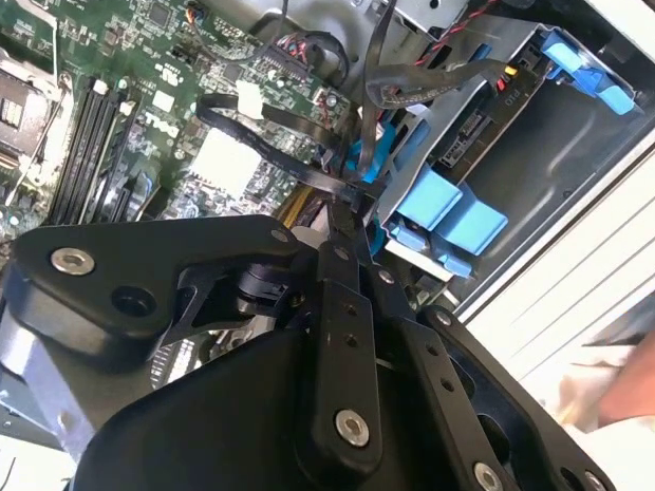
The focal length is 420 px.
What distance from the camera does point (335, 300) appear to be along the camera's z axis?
95 mm

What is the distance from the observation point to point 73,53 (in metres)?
0.290

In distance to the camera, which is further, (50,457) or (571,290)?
(571,290)

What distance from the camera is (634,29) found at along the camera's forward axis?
0.510 ft

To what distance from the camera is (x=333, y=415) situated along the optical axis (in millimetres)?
66

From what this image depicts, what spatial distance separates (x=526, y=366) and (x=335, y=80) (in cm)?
40.7

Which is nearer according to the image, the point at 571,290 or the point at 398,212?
the point at 398,212

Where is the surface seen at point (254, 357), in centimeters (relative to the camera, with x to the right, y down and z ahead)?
(-1.4, 2.1, 7.9)

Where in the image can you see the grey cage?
(449,93)

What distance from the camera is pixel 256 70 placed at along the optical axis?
29.9cm

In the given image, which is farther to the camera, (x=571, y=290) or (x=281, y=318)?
(x=571, y=290)

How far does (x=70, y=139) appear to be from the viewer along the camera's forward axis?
0.315 m

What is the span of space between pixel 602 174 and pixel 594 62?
0.049 metres

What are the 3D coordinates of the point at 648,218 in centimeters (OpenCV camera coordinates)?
(30.5, -2.6, 39.7)

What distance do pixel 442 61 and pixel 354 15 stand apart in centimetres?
8.4

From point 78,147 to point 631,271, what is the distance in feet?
1.734

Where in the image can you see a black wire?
(270, 145)

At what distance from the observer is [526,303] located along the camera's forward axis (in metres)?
0.449

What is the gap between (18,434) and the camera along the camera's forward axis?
28.2 centimetres
